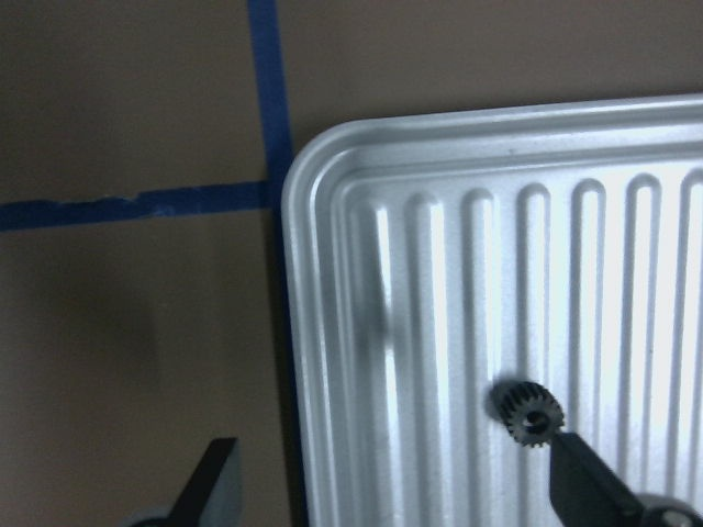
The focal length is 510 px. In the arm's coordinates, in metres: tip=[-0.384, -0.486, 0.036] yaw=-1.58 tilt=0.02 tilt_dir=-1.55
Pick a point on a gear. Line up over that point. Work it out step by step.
Gear: pixel (531, 412)
Going straight down, the gripper lands at: (382, 402)
Gap right in the picture: about 0.055 m
Gap up in the picture: about -0.001 m
Picture right, in the arm's axes = (cos(yaw), sin(yaw)) = (cos(-1.58), sin(-1.58)) = (-0.009, -1.000)
Picture up, in the arm's axes = (-sin(yaw), cos(yaw)) = (1.000, -0.009)
Move = gap right * picture right + gap up * picture up = 0.055 * (-0.009, -1.000) + (-0.001) * (1.000, -0.009) = (-0.001, -0.055) m
Target = tip + move = (-0.384, -0.486) + (-0.001, -0.055) = (-0.385, -0.541) m
Length of the move = sqrt((-0.001)^2 + (-0.055)^2) = 0.055 m
Lined up before the move (within 0.02 m)? 0.055 >= 0.02, so no
